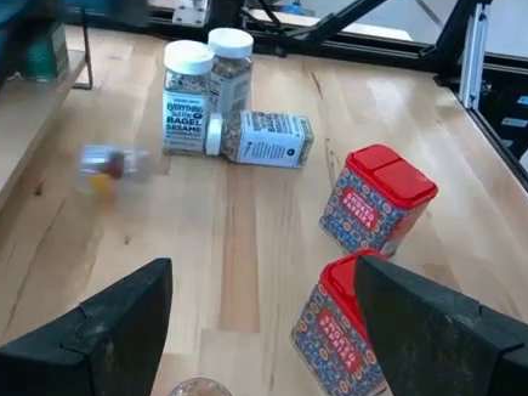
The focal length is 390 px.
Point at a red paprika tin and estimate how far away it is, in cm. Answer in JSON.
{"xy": [384, 193], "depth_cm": 29.6}
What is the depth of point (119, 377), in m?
0.070
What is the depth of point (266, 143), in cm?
40.0
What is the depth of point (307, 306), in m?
0.264
